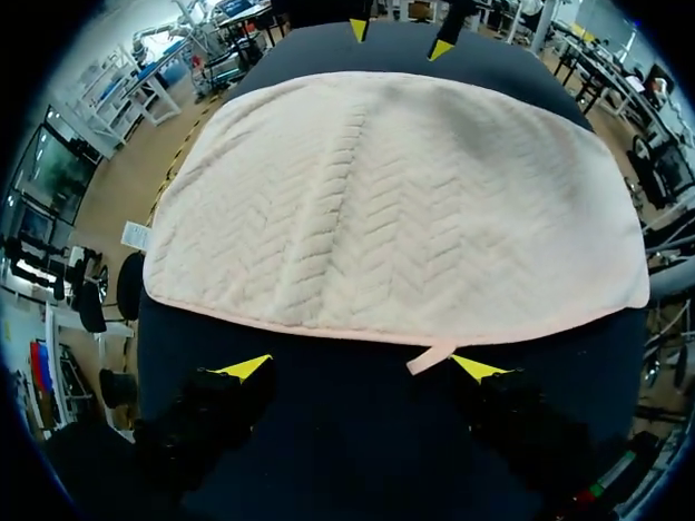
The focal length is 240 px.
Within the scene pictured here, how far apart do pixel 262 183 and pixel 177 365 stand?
0.207 m

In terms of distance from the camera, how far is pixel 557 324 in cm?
13.5

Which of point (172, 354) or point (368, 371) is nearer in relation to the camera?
point (368, 371)

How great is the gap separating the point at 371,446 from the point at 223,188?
11.03 inches

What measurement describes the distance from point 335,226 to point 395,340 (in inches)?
3.92

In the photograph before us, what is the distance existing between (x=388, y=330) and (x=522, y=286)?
0.397 feet

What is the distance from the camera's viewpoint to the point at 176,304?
19.4 centimetres

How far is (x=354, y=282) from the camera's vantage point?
176mm

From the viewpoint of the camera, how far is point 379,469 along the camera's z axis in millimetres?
132

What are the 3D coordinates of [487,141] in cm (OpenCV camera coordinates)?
(15.2, -13.3, 20.3)

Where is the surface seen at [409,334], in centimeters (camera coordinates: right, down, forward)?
(4.4, 5.3, 15.8)

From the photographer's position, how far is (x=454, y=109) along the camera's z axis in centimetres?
22.1

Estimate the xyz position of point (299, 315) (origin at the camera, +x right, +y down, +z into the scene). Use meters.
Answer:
(-0.037, 0.041, 0.172)

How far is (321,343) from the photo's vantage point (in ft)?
0.554

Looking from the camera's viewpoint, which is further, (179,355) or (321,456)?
(179,355)

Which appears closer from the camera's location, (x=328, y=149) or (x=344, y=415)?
(x=344, y=415)

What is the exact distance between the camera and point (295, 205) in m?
0.201

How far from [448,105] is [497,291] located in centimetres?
22.6

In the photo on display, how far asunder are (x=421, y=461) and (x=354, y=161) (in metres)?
0.267

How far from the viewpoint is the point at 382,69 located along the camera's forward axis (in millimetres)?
259

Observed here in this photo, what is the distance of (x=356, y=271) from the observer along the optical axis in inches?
7.04
